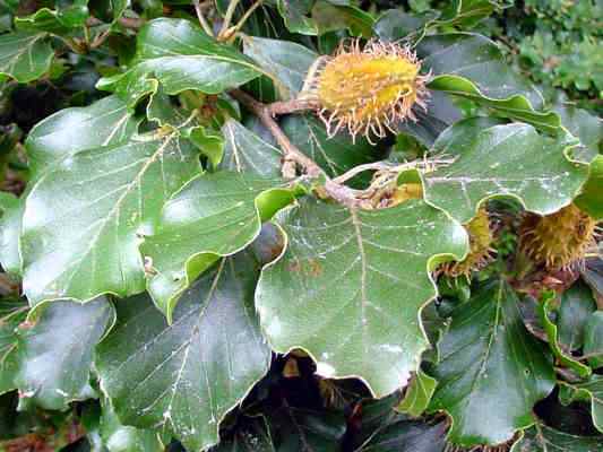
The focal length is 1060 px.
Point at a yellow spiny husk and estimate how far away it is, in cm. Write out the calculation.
Location: (368, 88)
Opposite edges: (313, 100), (427, 77)
Size in the image = √((427 − 313)² + (100 − 77)²) = 116 px
Physical size ≈ 2.9 cm
Distance from the camera = focal length × physical size / size in the image = 1060 × 2.9 / 116 = 26.5 cm
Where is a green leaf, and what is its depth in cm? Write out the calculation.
Location: (355, 287)
Opposite edges: (278, 350), (441, 213)
Size in the image = √((441 − 278)² + (350 − 213)²) = 213 px
Physical size ≈ 4.5 cm
Distance from the camera = focal length × physical size / size in the image = 1060 × 4.5 / 213 = 22.4 cm
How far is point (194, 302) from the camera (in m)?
0.258
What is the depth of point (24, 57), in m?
0.307
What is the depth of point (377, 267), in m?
0.225
